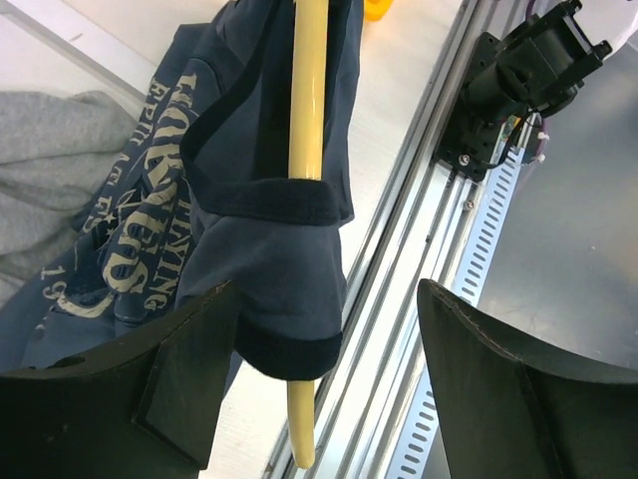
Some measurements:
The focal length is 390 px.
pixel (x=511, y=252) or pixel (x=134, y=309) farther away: pixel (x=511, y=252)
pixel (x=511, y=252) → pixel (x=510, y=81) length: 7.8 inches
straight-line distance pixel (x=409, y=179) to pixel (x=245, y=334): 13.4 inches
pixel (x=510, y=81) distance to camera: 15.3 inches
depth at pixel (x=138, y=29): 14.8 inches
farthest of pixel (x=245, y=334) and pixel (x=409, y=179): pixel (x=409, y=179)
